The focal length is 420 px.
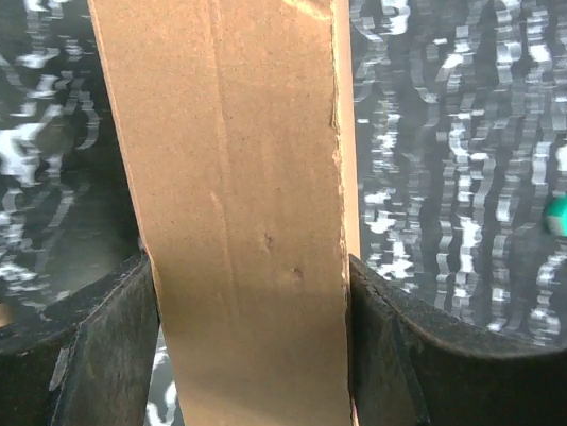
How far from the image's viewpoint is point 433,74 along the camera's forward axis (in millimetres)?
424

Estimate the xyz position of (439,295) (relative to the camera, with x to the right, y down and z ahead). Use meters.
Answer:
(0.169, 0.090, 0.465)

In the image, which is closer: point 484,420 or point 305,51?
point 484,420

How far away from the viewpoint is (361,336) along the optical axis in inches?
4.63

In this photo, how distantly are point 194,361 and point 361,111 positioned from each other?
310 millimetres

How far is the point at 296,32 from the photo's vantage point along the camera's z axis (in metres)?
0.091

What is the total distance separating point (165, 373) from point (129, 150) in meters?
0.271

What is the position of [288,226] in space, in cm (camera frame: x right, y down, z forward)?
(0.1, 0.4, 10.8)

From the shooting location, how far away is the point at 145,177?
0.372 ft

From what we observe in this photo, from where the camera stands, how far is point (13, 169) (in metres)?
0.266

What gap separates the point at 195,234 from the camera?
11.6 cm

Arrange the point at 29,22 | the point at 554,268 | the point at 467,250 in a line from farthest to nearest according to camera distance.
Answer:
the point at 554,268 → the point at 467,250 → the point at 29,22

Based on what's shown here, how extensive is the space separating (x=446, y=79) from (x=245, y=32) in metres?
0.394

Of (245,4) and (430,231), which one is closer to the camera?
(245,4)

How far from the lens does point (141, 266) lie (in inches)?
4.67

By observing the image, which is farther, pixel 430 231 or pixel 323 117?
pixel 430 231

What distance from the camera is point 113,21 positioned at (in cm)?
9.9

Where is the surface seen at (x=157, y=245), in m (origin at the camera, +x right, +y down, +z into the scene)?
(-0.037, 0.010, 0.120)

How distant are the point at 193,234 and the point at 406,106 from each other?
0.348 metres

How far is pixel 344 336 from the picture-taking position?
0.116m

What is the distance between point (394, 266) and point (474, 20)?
269mm

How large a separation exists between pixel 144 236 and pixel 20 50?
0.732 ft

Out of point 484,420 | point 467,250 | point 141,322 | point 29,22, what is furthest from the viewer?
point 467,250
